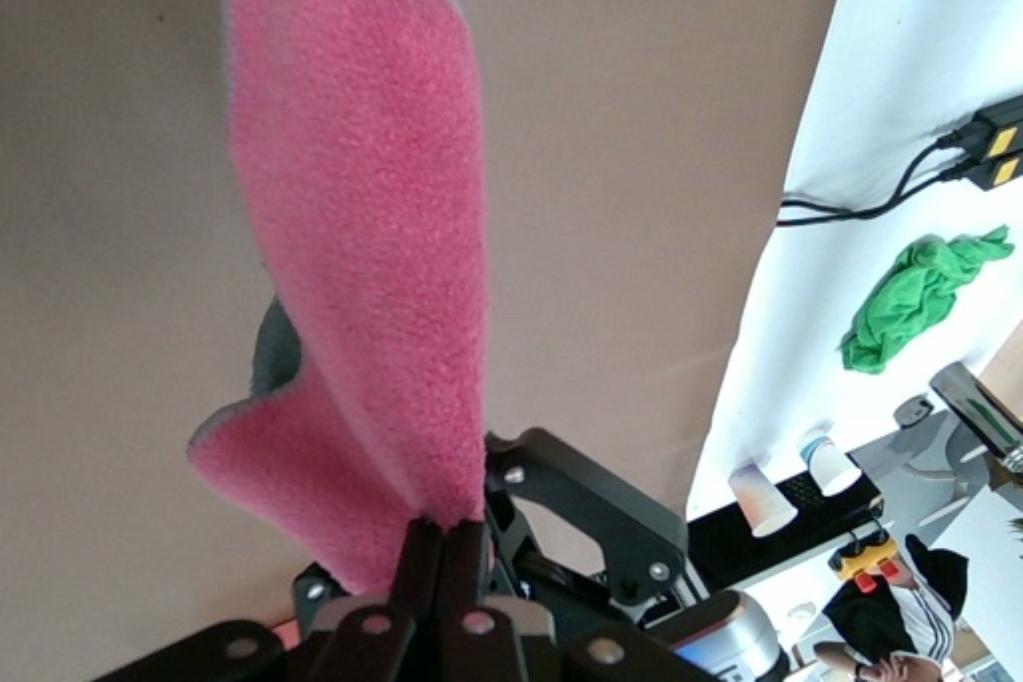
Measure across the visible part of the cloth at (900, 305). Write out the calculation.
Physical size ≈ 20.6 cm
Edges: (843, 362), (971, 238)
Size in the image = √((971 − 843)² + (362 − 238)²) = 178 px
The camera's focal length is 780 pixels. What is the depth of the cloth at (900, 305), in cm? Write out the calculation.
Depth = focal length × physical size ÷ size in the image = 780 × 20.6 ÷ 178 = 90.3 cm
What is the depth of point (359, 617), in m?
0.119
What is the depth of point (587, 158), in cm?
56.4
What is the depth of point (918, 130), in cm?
71.3
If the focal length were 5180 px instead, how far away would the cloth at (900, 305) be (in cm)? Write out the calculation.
Depth = focal length × physical size ÷ size in the image = 5180 × 20.6 ÷ 178 = 599.5 cm
